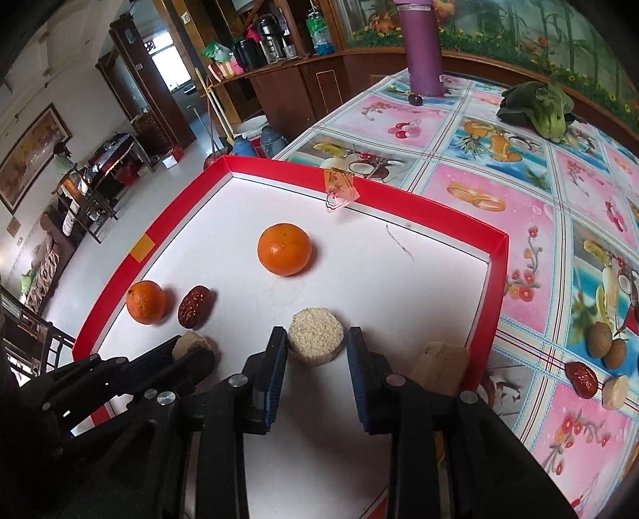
Along the camera's viewing axis, pixel [146, 211] is 2.04 meters out.
The z-distance from the camera to pixel [332, 120] is 0.28 meters.
The z-distance from the camera to pixel [175, 187] is 2.09 meters.
